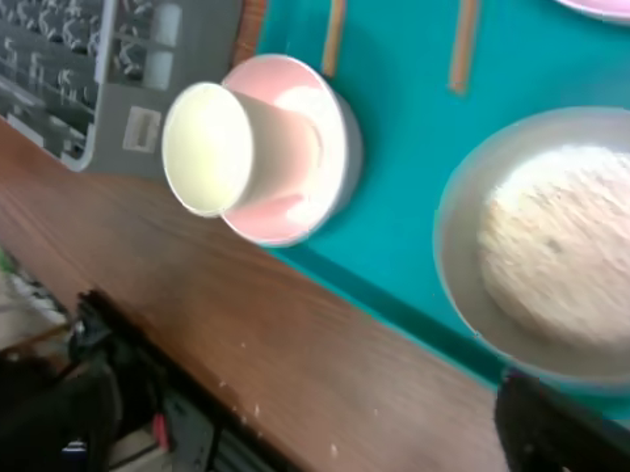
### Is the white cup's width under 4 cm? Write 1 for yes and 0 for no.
0

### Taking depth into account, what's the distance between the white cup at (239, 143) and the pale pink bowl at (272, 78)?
It's about 6 cm.

